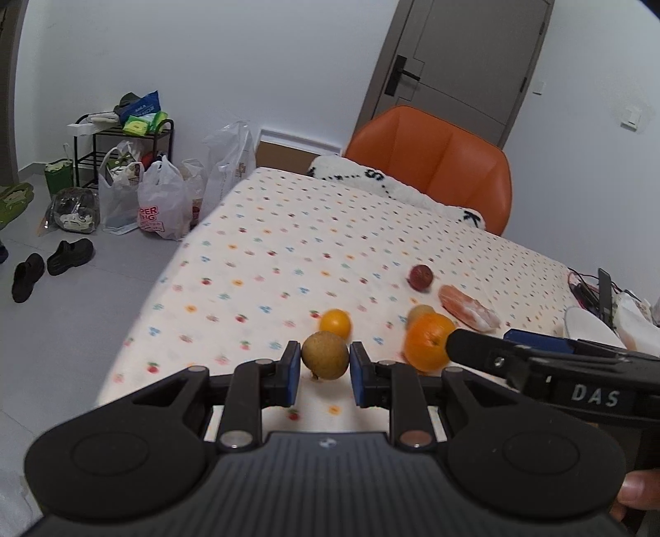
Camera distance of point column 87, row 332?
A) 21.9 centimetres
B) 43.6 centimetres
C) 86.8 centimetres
C)
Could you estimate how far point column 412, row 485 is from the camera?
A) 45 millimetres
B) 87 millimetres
A)
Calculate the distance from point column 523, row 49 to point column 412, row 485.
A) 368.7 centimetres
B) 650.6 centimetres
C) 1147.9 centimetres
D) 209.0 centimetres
D)
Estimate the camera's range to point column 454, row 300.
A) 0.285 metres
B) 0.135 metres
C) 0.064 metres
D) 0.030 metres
A)
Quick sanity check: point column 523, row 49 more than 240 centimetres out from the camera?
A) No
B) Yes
A)
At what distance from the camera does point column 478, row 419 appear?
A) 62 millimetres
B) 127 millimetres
A)
